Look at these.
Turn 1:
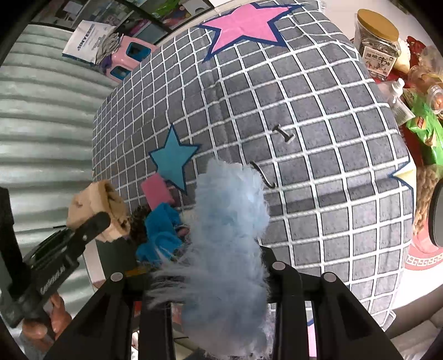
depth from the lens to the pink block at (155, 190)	275 mm
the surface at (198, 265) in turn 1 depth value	69 mm
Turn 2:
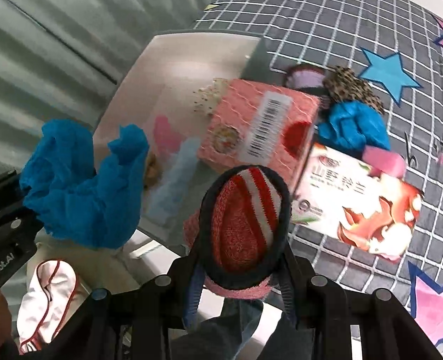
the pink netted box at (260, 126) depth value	155 mm
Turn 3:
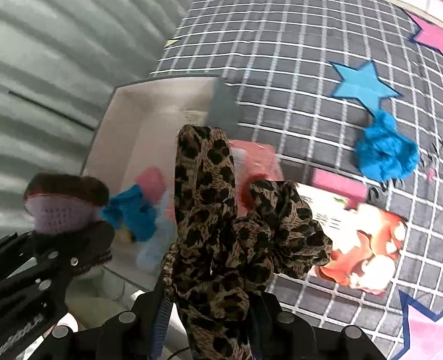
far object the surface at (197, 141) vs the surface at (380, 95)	The surface at (380, 95)
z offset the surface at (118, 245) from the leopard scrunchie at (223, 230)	260 mm
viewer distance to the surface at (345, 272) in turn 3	194 mm
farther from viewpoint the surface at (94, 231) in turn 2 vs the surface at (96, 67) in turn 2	The surface at (96, 67) in turn 2
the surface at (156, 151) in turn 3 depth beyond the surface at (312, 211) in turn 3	171 mm
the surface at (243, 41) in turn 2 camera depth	260 mm
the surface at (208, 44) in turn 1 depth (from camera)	229 mm
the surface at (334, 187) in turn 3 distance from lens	240 mm
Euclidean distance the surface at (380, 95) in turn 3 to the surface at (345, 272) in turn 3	284 mm
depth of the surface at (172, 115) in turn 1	270 mm
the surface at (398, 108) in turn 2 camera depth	247 mm
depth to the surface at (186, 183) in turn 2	283 mm
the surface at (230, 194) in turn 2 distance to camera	103 mm
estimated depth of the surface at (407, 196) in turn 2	174 mm
